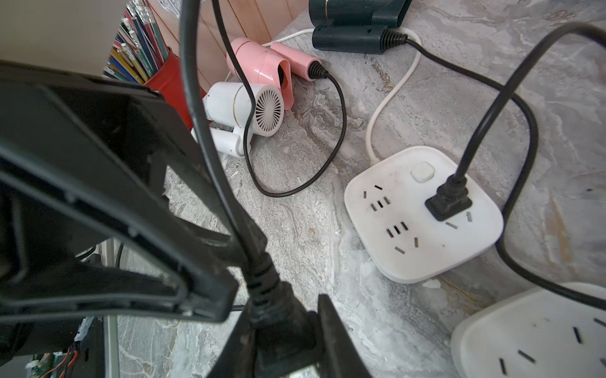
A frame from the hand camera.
The distance from the fingertips to the black plug seen at <278, 323> is 3 centimeters.
